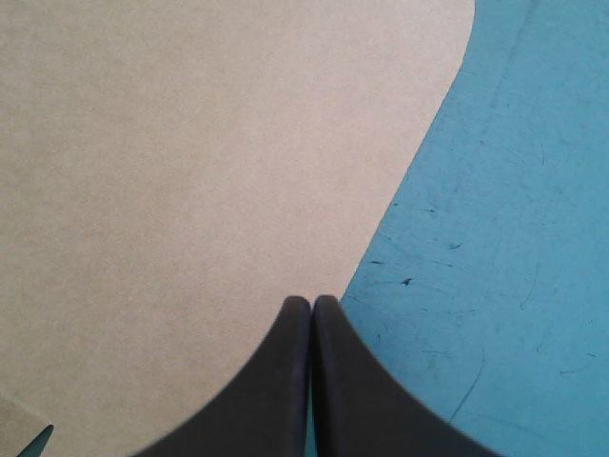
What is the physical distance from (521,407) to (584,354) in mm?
44

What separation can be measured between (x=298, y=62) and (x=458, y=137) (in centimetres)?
10.2

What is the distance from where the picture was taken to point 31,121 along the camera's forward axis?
0.266 m

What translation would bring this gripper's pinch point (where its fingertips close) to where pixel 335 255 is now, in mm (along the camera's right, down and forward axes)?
(16, -5, 133)

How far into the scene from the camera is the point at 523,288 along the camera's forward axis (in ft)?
0.837

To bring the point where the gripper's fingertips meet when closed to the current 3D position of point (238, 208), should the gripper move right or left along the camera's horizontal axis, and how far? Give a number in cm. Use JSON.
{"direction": "left", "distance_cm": 3.7}

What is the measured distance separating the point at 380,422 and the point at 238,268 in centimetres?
19.1

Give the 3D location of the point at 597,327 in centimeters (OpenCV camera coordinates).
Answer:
(15.6, 6.5, 25.2)

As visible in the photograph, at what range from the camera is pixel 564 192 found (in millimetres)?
266

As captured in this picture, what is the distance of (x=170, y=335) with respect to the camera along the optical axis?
24.6cm

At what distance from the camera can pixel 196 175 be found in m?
0.262

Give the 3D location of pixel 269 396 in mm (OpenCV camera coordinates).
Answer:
(-5, 30, 75)

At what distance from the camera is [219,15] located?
11.05 inches

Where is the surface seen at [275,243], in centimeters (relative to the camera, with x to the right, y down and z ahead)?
(-1.5, 2.0, 25.6)

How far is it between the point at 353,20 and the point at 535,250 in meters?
0.168

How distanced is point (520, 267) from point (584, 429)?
8.7cm

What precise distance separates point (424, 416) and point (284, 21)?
0.256 m

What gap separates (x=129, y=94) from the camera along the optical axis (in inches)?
10.63

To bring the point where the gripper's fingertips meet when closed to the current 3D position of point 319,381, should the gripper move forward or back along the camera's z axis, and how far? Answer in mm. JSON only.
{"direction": "back", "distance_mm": 27}

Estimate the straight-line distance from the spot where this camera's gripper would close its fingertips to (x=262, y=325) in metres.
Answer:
0.131

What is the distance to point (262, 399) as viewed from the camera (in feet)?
0.244

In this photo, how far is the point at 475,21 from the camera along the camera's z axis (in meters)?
0.285
